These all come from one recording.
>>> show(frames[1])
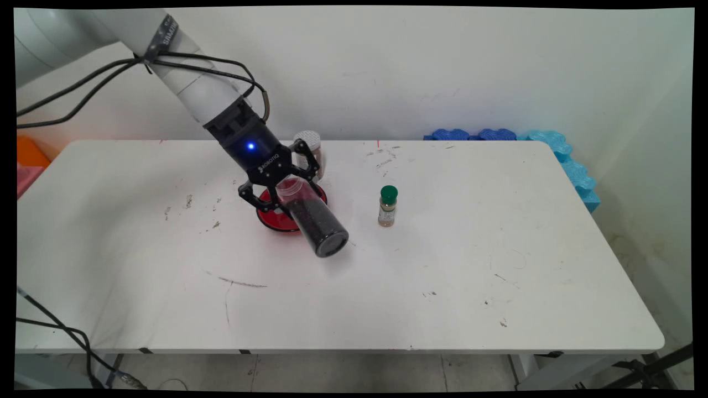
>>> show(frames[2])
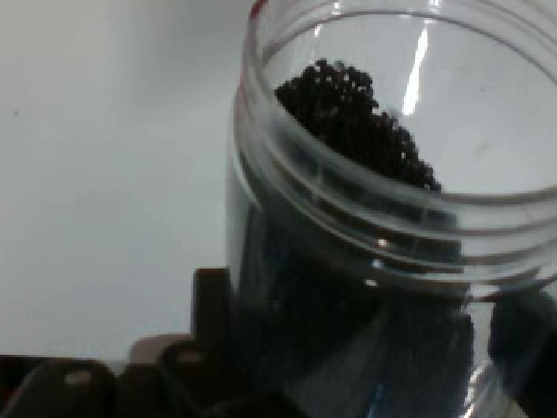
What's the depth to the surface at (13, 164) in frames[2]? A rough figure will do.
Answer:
Maybe 338 millimetres.
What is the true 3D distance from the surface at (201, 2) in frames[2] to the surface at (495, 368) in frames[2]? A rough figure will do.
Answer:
I'd say 202 millimetres.
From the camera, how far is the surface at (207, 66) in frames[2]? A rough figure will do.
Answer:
The surface at (207, 66) in frames[2] sits about 351 millimetres away.
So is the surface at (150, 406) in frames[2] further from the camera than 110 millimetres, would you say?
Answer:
yep
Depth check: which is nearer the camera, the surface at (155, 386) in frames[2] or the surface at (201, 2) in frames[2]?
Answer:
The surface at (155, 386) in frames[2] is nearer.
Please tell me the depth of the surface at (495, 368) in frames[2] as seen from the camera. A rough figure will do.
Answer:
The surface at (495, 368) in frames[2] sits about 167 millimetres away.
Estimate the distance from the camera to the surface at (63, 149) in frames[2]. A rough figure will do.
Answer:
I'd estimate 345 millimetres.
